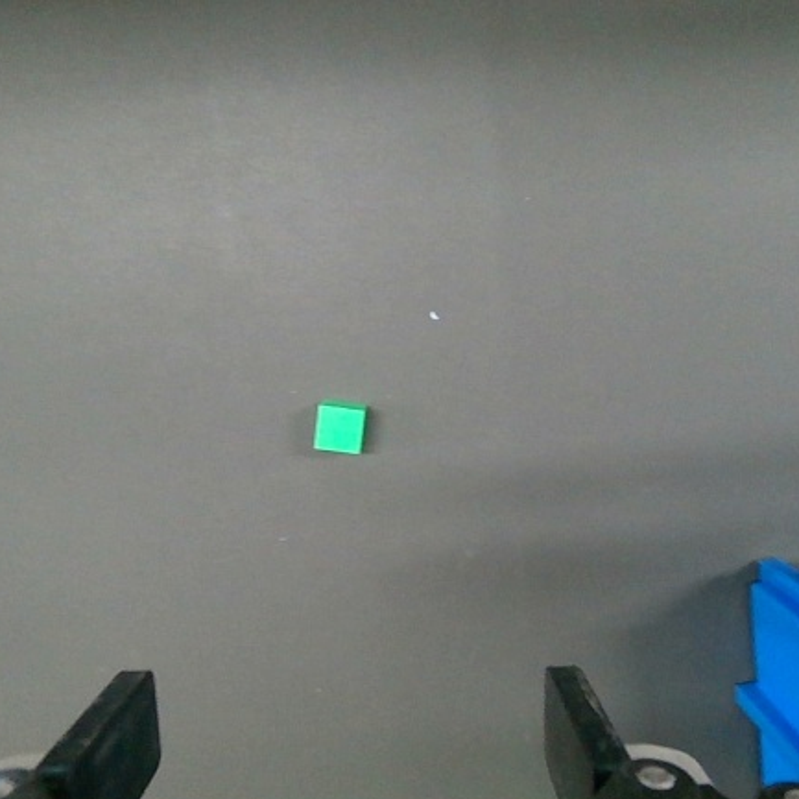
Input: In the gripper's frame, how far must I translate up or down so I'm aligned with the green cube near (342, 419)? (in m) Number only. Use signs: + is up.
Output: 0.051
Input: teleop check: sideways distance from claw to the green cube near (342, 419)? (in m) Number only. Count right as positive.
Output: -0.035
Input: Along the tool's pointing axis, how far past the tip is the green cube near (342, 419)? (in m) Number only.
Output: 0.410
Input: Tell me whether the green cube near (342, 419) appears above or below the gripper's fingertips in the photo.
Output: above
